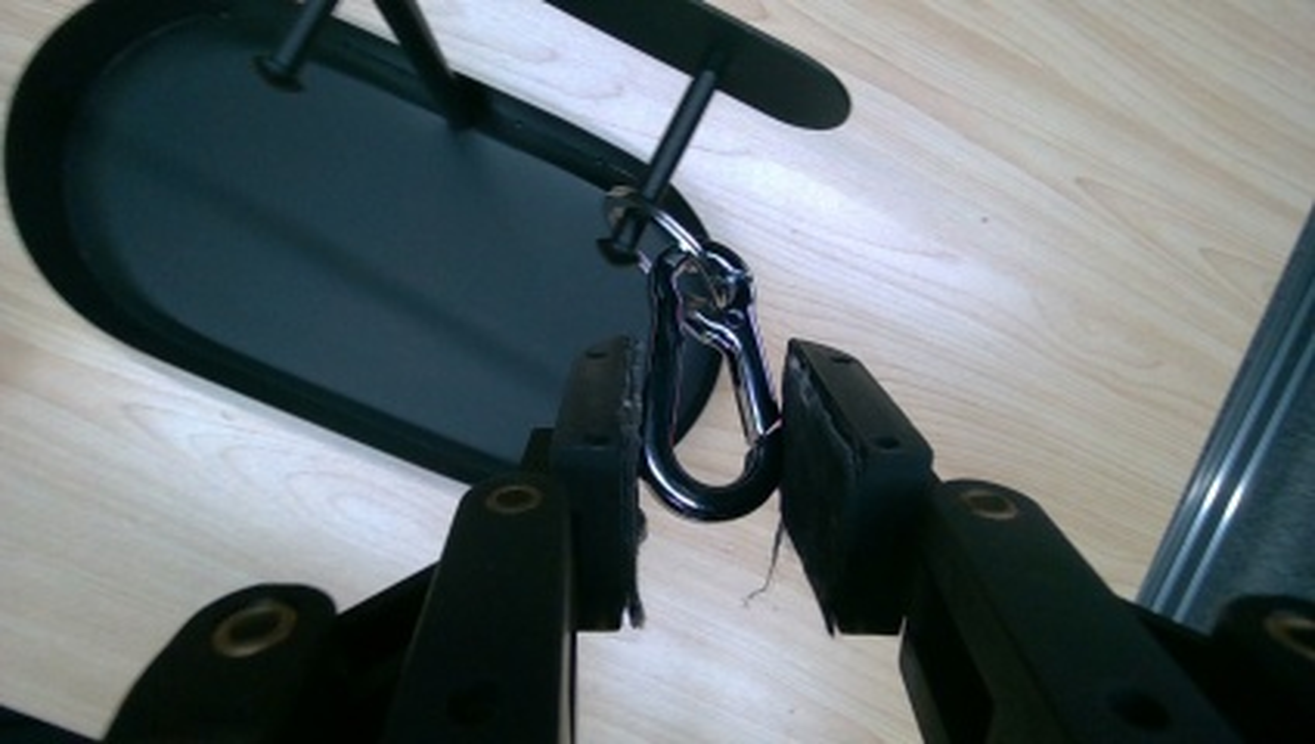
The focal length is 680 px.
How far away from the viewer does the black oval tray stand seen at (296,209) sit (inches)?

11.6 in

